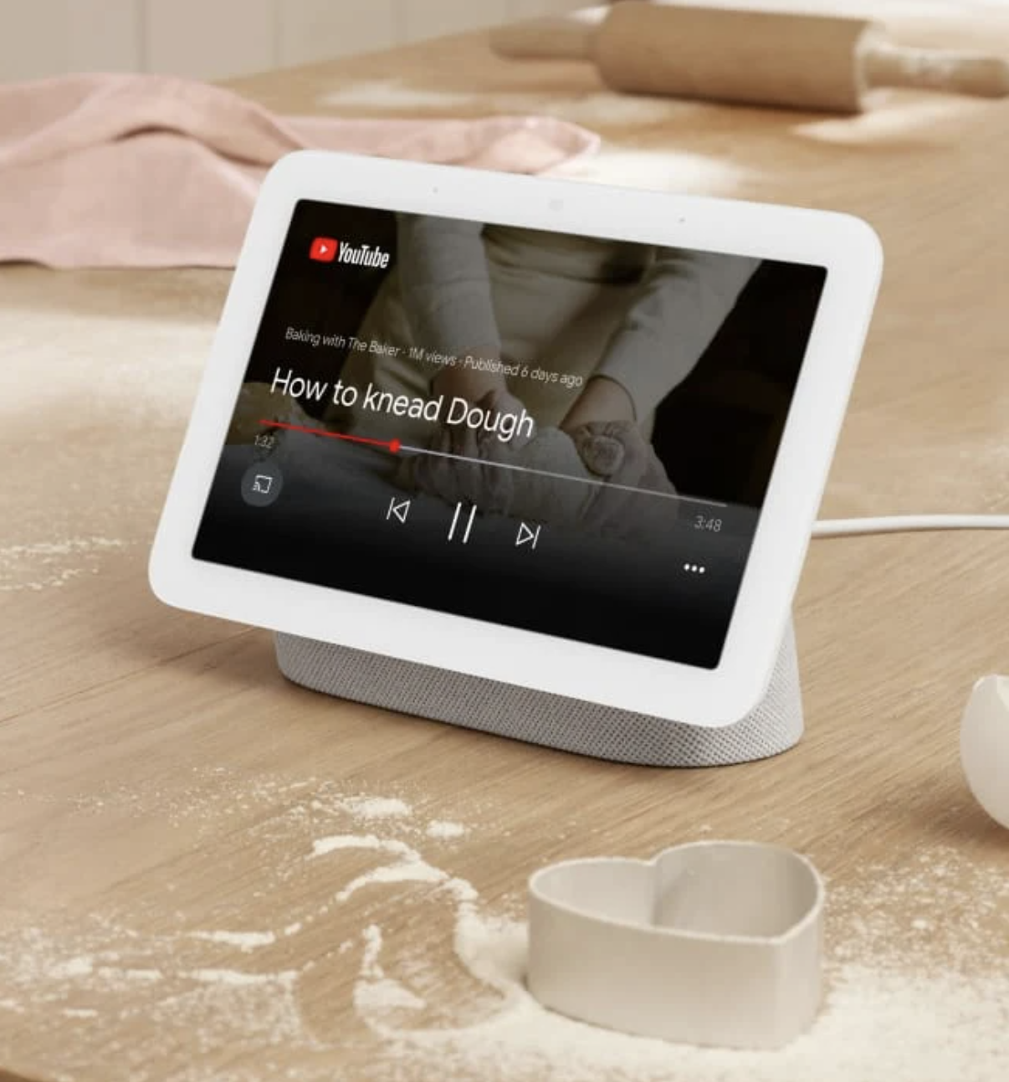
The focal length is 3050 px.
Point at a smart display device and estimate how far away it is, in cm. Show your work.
Position in the image: (524, 428)
Endpoints: (188, 433), (837, 428)
Size in pixels = sqrt((837 - 188)^2 + (433 - 428)^2) = 649 px
Actual size: about 17.3 cm
Depth = focal length * actual size / size in pixels = 3050 * 17.3 / 649 = 81.3 cm
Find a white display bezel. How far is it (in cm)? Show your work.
Position in the image: (501, 638)
Endpoints: (176, 471), (847, 401)
Size in pixels = sqrt((847 - 176)^2 + (471 - 401)^2) = 675 px
Actual size: about 17.8 cm
Depth = focal length * actual size / size in pixels = 3050 * 17.8 / 675 = 80.4 cm
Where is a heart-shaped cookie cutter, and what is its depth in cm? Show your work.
Position in the image: (683, 942)
Endpoints: (529, 936), (821, 949)
Size in pixels = sqrt((821 - 529)^2 + (949 - 936)^2) = 292 px
Actual size: about 6.5 cm
Depth = focal length * actual size / size in pixels = 3050 * 6.5 / 292 = 67.9 cm
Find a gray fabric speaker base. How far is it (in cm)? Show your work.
Position in the image: (548, 708)
Endpoints: (280, 669), (795, 738)
Size in pixels = sqrt((795 - 280)^2 + (738 - 669)^2) = 520 px
Actual size: about 13.7 cm
Depth = focal length * actual size / size in pixels = 3050 * 13.7 / 520 = 80.4 cm
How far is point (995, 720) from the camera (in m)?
0.747
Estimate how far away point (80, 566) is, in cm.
94.4
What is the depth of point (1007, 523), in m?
0.987
